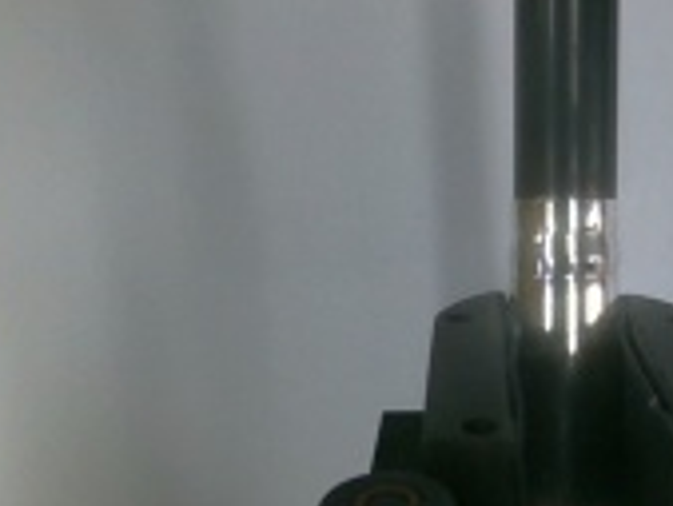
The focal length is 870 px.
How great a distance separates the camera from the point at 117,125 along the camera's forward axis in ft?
0.622

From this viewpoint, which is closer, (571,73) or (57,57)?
(571,73)

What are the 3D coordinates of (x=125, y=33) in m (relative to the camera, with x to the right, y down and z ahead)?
(-0.042, -0.045, 0.191)

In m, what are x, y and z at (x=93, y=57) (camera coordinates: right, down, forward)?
(-0.049, -0.040, 0.192)

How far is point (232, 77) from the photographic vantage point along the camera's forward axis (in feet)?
0.607

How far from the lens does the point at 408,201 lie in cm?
17.3

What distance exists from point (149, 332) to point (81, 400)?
20 mm

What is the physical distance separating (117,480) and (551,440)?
0.118 m

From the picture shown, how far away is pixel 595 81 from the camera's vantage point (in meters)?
0.082

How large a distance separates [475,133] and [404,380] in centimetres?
5.1

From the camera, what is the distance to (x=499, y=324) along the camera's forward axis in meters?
0.090

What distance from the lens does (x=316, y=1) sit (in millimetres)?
183

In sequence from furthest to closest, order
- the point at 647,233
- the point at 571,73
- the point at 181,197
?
the point at 181,197
the point at 647,233
the point at 571,73

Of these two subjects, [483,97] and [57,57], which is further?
[57,57]

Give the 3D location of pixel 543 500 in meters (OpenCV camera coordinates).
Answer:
(0.021, 0.025, 0.086)

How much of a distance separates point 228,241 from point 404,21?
0.185 feet

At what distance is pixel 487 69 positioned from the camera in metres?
0.173

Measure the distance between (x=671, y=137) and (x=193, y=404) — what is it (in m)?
0.108

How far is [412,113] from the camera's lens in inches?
6.90

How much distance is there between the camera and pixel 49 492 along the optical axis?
18.4 cm

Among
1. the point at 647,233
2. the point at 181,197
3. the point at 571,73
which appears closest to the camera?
the point at 571,73

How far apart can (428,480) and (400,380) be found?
10.1 cm

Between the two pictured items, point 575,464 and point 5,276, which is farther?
point 5,276
